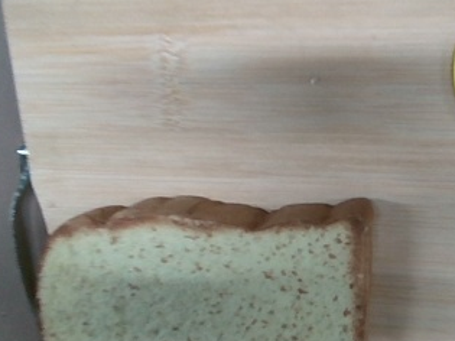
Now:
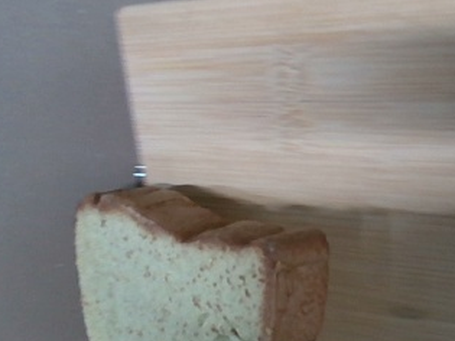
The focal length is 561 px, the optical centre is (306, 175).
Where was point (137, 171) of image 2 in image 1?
[21, 148]
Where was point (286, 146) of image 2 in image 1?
[167, 122]
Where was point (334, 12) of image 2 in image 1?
[208, 9]
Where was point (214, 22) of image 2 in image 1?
[100, 13]
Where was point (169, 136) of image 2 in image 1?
[54, 114]
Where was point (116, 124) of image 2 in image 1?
out of view
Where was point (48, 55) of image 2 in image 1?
out of view
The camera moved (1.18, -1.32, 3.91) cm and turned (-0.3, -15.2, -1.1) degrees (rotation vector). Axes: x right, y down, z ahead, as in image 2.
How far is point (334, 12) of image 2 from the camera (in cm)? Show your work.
In image 1: (208, 9)
Lens distortion: small
Corrected for the turn = (208, 9) rotated by (0.3, 15.2, 1.1) degrees = (361, 7)
Disparity in x = 361 - 334 = 27 px
Pixels from centre = 361 - 306 = 55 px
Depth = (focal length * move right - pixels from centre * move ahead) / disparity = (561 * 1.18 - 55 * 3.91) / 27 = (661.98 - 215.05) / 27 = 446.93 / 27 = 16.6 cm
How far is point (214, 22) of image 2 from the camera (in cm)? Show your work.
In image 1: (100, 13)
Lens distortion: small
Corrected for the turn = (100, 13) rotated by (0.3, 15.2, 1.1) degrees = (260, 17)
Disparity in x = 260 - 214 = 46 px
Pixels from centre = 260 - 306 = -46 px
Depth = (focal length * move right - pixels from centre * move ahead) / disparity = (561 * 1.18 - (-46) * 3.91) / 46 = (661.98 - (-179.86)) / 46 = 841.84 / 46 = 18.3 cm
